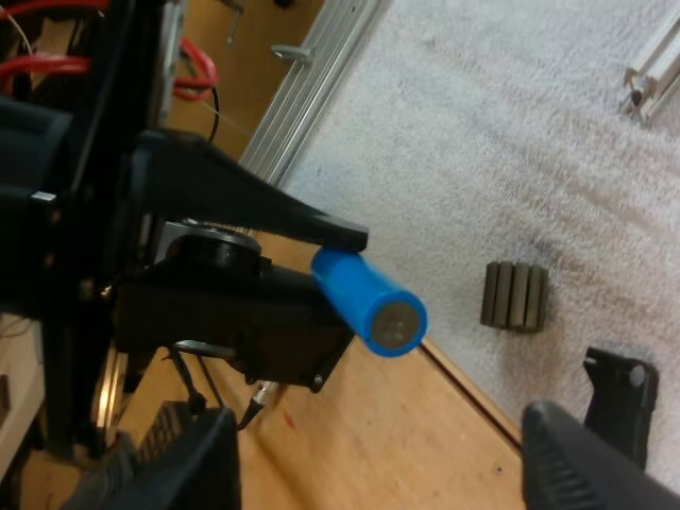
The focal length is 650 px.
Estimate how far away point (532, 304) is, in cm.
41.1
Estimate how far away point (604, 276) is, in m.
0.41
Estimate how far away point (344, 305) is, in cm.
18.2
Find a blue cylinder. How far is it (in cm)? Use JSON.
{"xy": [367, 302], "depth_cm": 17.0}
